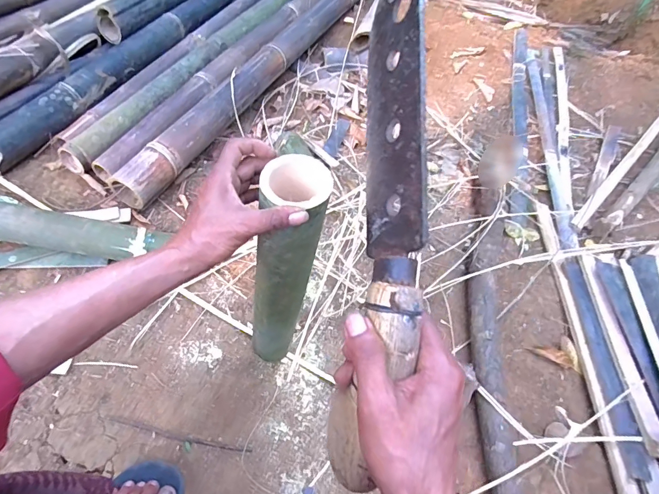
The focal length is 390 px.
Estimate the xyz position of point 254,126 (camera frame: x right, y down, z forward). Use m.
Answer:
(-0.204, -0.321, 1.019)

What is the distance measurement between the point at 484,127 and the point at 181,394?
1.05m

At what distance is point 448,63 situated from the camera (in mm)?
1322

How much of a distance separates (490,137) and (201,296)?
35.38 inches

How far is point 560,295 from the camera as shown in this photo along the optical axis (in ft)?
2.79

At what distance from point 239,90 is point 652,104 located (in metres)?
1.30

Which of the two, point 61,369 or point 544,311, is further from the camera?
point 544,311

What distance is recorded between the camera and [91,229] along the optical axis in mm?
664

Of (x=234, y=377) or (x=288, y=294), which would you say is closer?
(x=288, y=294)

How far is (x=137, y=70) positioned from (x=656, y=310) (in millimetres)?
1299

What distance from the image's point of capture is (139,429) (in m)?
0.58

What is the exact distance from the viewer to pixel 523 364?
2.492 feet

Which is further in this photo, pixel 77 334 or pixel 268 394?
pixel 268 394

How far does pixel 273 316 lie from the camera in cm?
51.6

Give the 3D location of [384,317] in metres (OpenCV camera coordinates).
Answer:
(0.033, 0.044, 0.246)

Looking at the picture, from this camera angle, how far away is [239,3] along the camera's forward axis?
1.25 m

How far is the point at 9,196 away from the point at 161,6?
702 mm

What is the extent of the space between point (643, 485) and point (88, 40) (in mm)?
1464

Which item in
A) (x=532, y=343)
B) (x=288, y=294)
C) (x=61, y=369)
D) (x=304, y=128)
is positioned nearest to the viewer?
(x=288, y=294)

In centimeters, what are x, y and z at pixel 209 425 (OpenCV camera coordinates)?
(-19.4, 28.7, 60.5)

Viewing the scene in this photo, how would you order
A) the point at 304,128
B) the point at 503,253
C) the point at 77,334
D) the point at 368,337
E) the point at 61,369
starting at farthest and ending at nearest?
1. the point at 304,128
2. the point at 503,253
3. the point at 61,369
4. the point at 77,334
5. the point at 368,337

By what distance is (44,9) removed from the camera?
1.02m

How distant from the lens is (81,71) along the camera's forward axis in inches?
35.87
